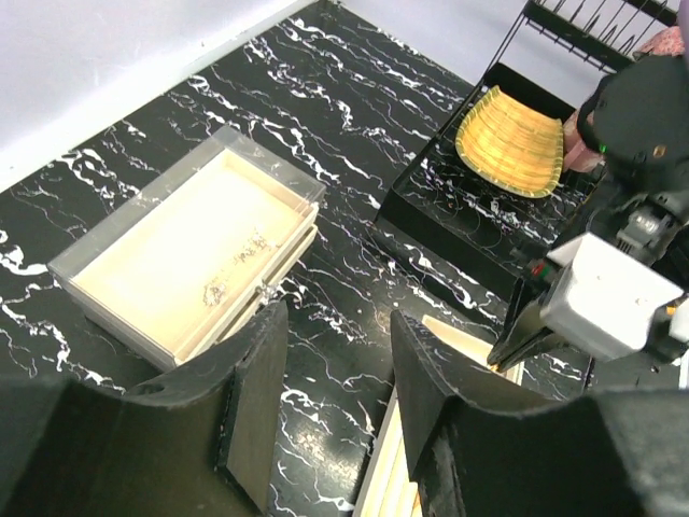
Relative to the camera, pixel (578, 43) sits at a depth of 46.9 cm.
Going straight from the yellow woven dish at (511, 128) to pixel (473, 457) covers 72.6 cm.
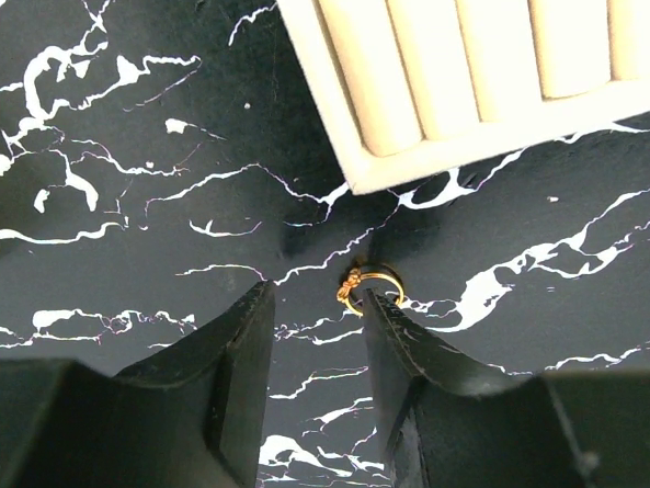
Relative to the camera, pixel (301, 211) sits at a depth of 14.9 cm.
Going straight from pixel (351, 463) to pixel (641, 342) covers 14.5 cm.
